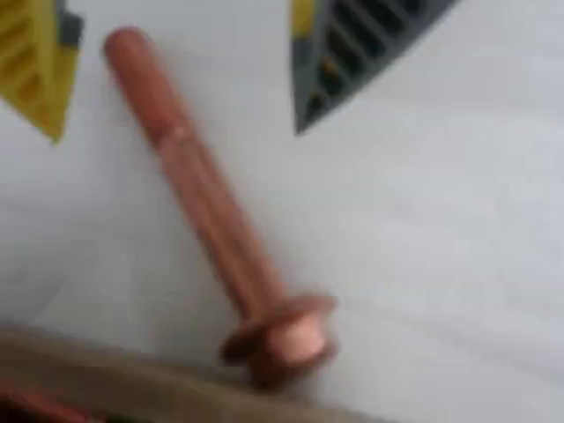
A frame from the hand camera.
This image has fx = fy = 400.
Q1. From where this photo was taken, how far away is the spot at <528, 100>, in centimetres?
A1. Close to 15.9 cm.

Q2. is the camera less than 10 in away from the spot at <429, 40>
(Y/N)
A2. Y

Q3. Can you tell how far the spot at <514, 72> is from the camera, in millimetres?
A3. I'd estimate 157 mm.

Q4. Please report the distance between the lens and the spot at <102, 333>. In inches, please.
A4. It's about 6.4 in away.

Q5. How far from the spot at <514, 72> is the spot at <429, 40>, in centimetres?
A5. Just about 3.6 cm.

